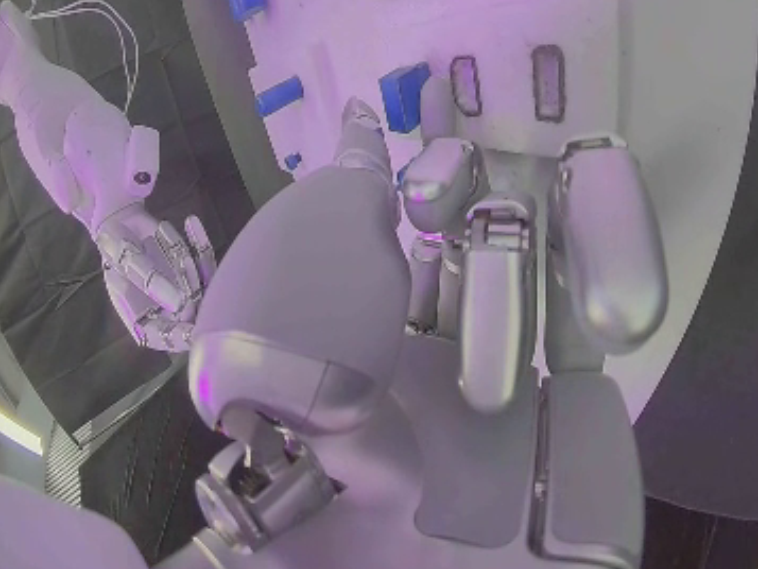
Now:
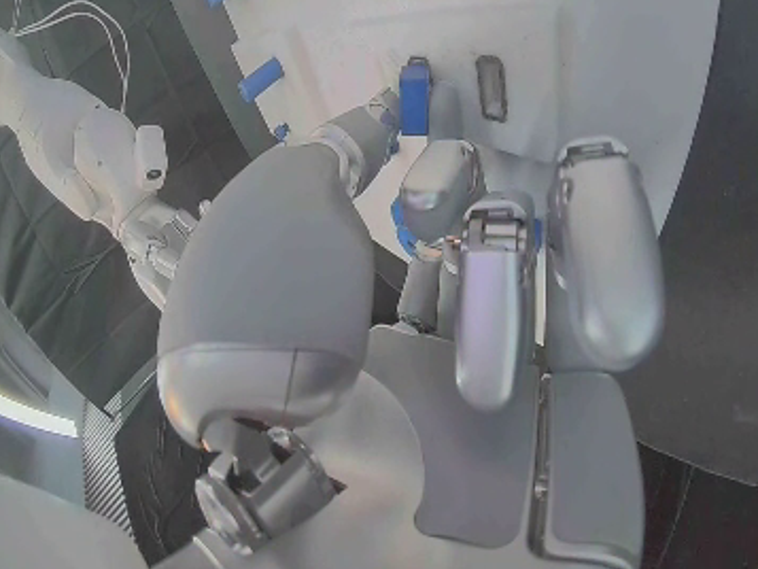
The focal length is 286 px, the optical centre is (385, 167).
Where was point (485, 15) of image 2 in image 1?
[542, 3]
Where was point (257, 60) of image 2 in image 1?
[276, 78]
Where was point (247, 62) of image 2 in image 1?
[264, 82]
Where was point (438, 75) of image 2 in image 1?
[487, 74]
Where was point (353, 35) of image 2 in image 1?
[388, 44]
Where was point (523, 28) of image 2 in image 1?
[583, 12]
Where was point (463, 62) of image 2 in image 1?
[517, 57]
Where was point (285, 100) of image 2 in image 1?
[301, 125]
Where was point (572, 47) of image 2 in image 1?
[630, 34]
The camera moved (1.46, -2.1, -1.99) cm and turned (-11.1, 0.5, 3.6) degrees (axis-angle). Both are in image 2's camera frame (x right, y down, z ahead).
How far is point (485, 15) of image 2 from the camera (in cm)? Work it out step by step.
Same point in image 1: (542, 3)
Lens distortion: too large to triangulate
Estimated depth ≈ 9.5 cm
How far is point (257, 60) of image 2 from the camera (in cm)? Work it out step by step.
Same point in image 1: (276, 78)
Lens distortion: too large to triangulate
Estimated depth ≈ 25.7 cm
